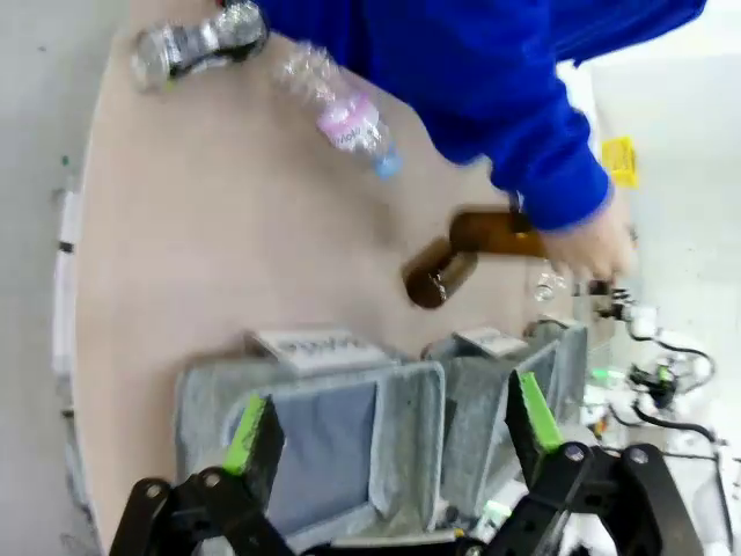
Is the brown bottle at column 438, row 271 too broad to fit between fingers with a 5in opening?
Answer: no
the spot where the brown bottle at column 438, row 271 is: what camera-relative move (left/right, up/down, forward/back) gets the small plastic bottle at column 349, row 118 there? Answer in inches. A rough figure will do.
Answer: 4in to the right / 6in down / 5in forward
